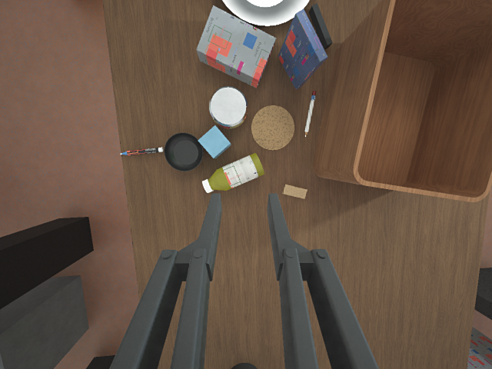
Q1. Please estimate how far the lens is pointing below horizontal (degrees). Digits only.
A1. 82

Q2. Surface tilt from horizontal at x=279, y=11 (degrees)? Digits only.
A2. 19

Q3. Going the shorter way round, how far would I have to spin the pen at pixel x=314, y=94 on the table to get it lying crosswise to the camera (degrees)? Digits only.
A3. 81

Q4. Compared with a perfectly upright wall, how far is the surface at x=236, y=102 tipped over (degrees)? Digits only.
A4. 90

